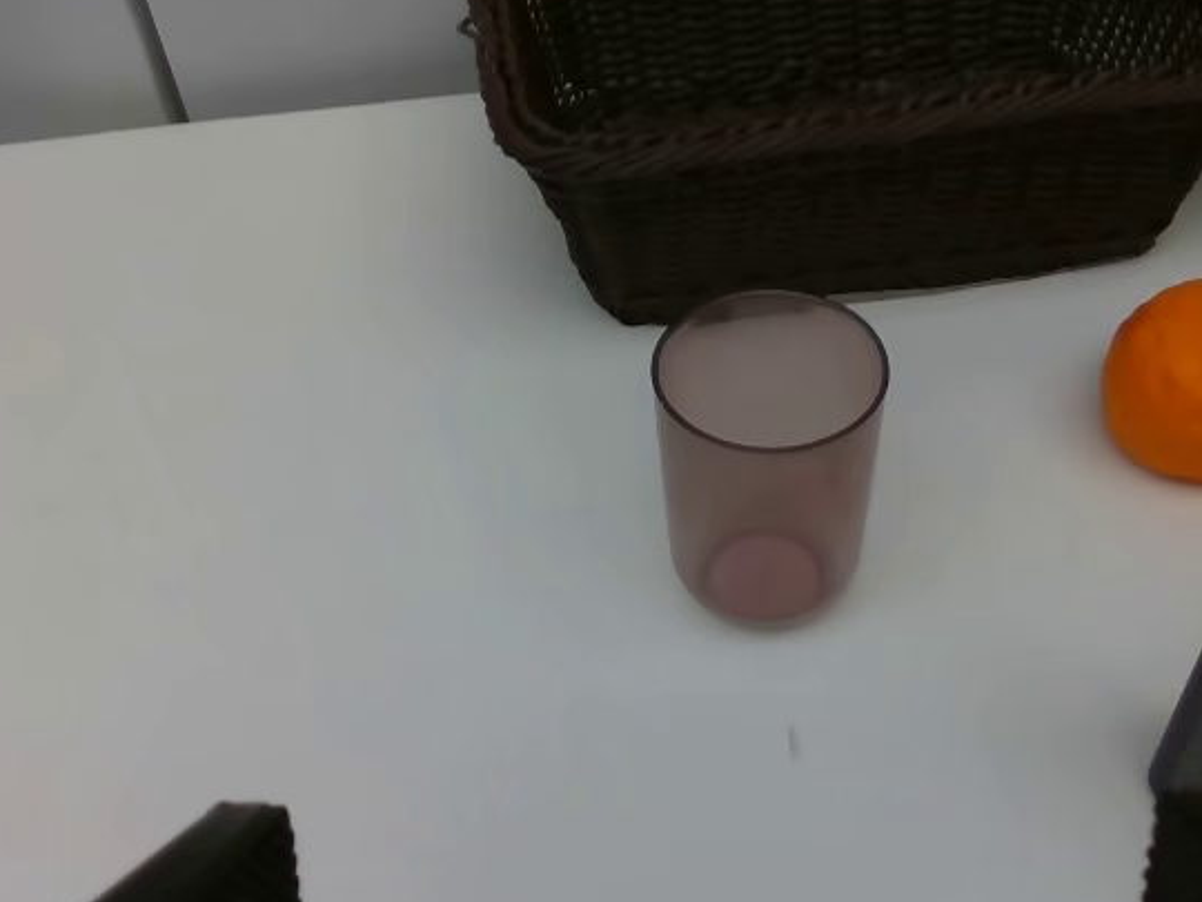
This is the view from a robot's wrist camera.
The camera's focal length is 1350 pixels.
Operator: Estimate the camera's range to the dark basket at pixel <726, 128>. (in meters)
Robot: ~0.465 meters
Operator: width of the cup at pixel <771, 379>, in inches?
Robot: ~2.5 inches
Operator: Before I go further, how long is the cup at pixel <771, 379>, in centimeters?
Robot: ~10.9 centimeters
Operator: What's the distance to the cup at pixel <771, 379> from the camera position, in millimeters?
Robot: ~428 millimeters
